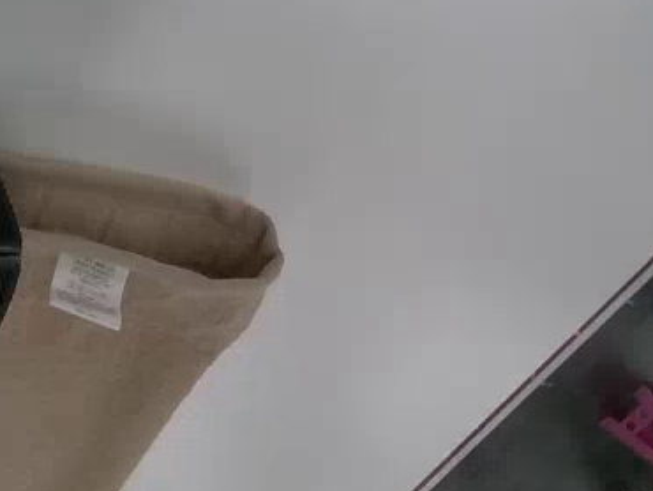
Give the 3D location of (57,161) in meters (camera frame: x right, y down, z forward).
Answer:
(-0.100, -0.031, 0.248)

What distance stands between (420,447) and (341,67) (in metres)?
0.422

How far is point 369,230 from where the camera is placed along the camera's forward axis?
37.6 cm

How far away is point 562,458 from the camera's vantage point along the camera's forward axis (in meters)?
4.324

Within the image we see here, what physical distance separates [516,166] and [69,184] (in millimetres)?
255

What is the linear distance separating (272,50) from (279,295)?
147mm

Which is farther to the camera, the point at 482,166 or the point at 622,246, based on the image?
the point at 622,246

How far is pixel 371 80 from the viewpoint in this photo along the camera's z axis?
0.306 m

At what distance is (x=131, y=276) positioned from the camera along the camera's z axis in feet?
0.854

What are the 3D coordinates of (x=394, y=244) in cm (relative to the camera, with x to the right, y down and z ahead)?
(3.7, 0.0, 39.6)

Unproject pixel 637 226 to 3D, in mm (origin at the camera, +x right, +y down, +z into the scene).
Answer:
(230, -14, 543)

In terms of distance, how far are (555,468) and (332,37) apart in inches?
180.06

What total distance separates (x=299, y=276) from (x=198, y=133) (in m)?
0.119

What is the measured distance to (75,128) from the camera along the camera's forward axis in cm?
24.3

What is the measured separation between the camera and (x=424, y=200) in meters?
0.383

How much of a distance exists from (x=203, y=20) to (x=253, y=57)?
28 millimetres

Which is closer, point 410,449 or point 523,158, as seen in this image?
point 523,158

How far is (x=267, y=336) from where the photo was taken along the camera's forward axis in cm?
39.1

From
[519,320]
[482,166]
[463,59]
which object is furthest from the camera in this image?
[519,320]

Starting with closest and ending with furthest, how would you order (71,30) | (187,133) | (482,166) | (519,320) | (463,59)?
(71,30), (187,133), (463,59), (482,166), (519,320)

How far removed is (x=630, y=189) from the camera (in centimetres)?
49.7

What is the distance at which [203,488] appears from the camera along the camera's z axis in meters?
0.474

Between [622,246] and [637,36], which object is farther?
[622,246]
